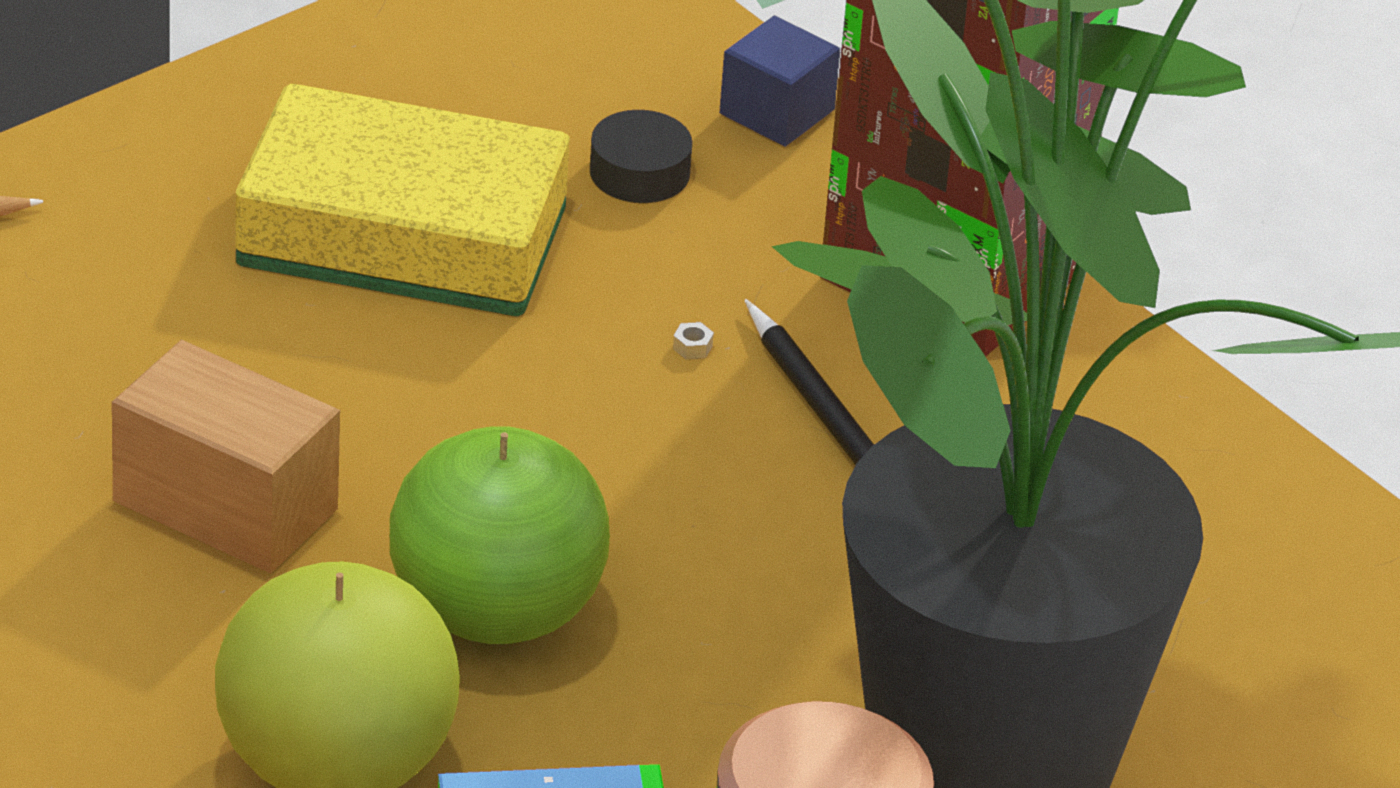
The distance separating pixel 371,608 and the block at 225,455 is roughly 12 centimetres.
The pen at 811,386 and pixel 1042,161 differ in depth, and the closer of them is pixel 1042,161.
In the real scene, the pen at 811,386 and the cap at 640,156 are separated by 14 centimetres, point to point.
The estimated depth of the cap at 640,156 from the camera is 208 centimetres.
